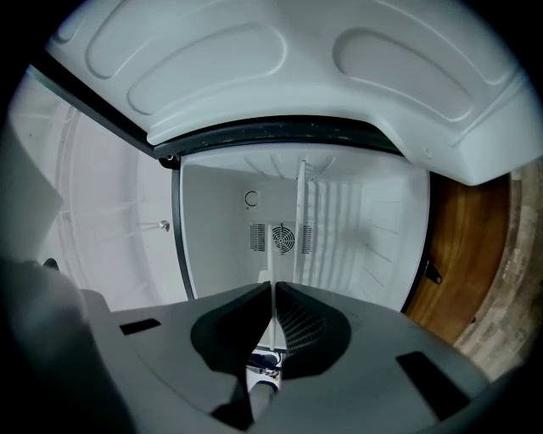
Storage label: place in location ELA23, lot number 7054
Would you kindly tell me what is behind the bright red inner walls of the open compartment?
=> The inner walls of the open compartment are actually white, not bright red.
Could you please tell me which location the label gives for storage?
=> ELA23
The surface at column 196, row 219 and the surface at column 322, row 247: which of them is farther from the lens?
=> the surface at column 322, row 247
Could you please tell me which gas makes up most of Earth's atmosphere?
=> Nitrogen
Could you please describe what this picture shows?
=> A wide-angle view shows a gripper with two dark fingers in front of an open, empty compartment with a divider and vents at the back, beside a wooden surface.
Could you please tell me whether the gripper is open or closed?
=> Nearly closed
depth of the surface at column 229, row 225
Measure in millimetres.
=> about 352mm
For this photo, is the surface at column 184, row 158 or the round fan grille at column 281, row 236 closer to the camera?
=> the surface at column 184, row 158
